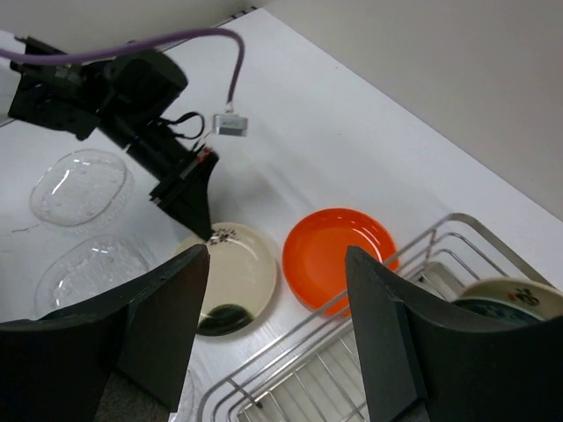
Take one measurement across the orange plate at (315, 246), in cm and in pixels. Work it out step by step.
Real size ≈ 14.5 cm
Opposite edges: (288, 280), (372, 219)
Size in the image = √((372 − 288)² + (280 − 219)²) = 104 px
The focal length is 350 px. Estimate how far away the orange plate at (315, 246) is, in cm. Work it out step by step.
Distance = focal length × real size / size in the image = 350 × 14.5 / 104 = 48.8 cm
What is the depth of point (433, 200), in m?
0.51
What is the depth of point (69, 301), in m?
0.46
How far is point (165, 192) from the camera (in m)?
0.43
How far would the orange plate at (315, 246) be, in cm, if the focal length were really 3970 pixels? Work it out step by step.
Distance = focal length × real size / size in the image = 3970 × 14.5 / 104 = 553.5 cm
